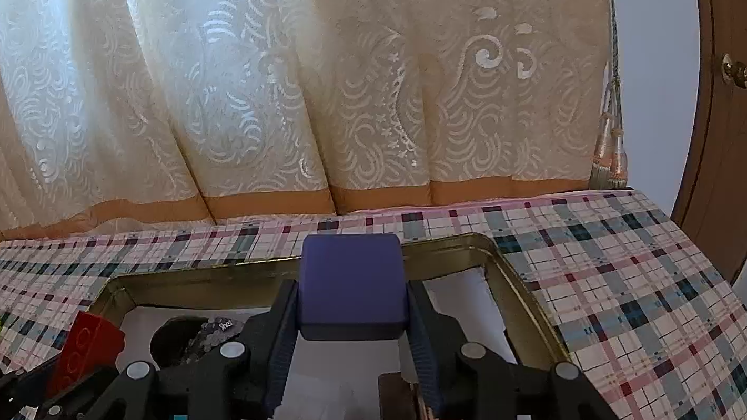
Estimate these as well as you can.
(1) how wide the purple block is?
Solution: My estimate is 38 mm.
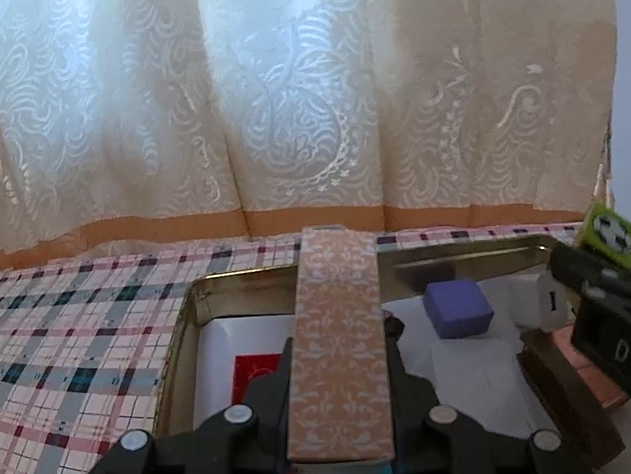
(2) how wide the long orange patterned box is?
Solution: My estimate is 24 mm.
